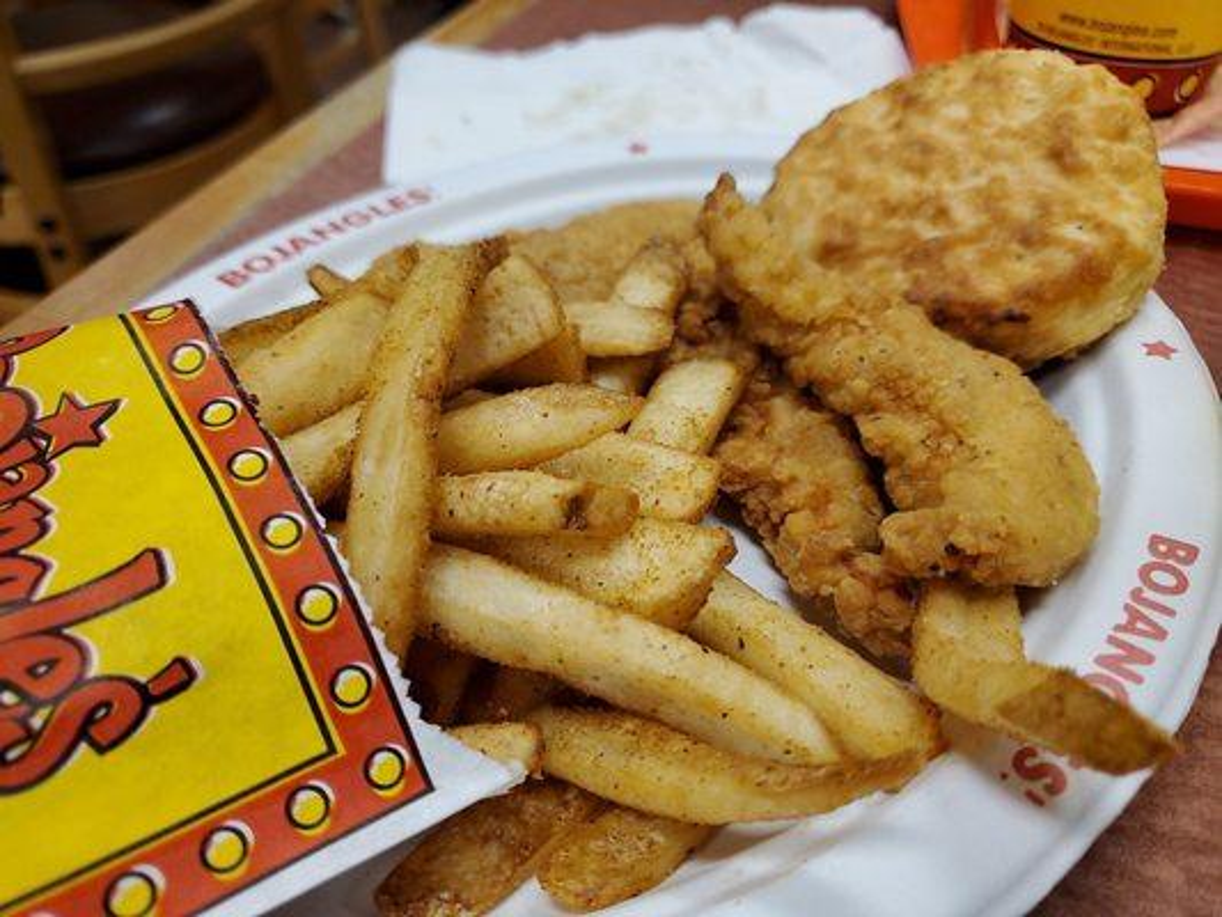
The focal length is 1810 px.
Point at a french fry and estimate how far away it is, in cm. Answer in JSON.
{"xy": [613, 656], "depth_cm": 32.9}
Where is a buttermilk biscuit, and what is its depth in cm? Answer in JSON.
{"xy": [989, 198], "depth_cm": 41.0}
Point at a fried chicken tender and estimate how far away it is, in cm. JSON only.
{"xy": [918, 411], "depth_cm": 37.7}
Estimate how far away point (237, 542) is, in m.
0.33
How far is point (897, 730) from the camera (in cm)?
33.0
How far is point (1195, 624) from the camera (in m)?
0.34
